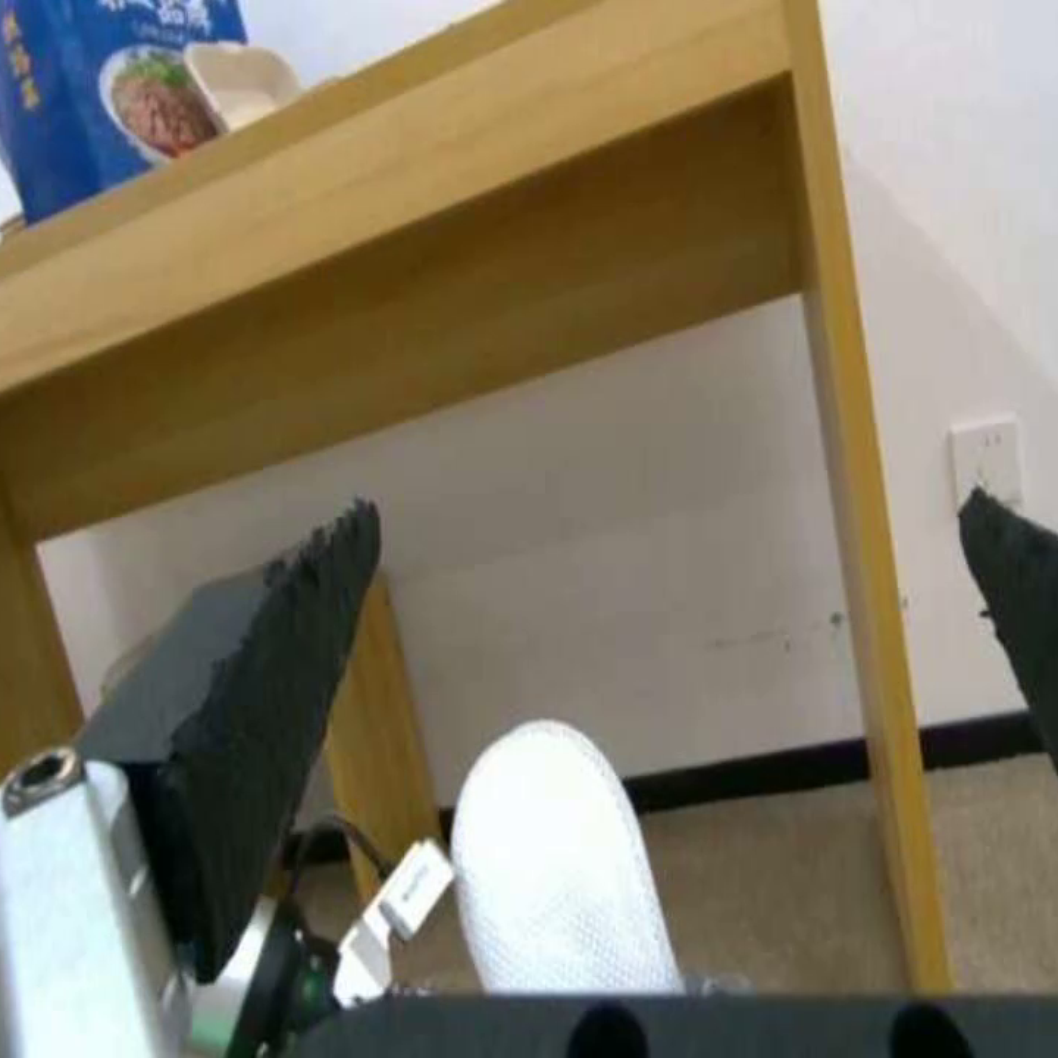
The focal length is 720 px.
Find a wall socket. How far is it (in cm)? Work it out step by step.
Location: (988, 460)
Endpoints: (948, 465), (1019, 460)
Apparent size = √((1019 − 948)² + (465 − 460)²) = 71 px
Actual size ≈ 9.6 cm
Depth = focal length × actual size / apparent size = 720 × 9.6 / 71 = 97.4 cm
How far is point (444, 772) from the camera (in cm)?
128.2
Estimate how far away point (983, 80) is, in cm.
93.4
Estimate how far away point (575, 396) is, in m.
1.123
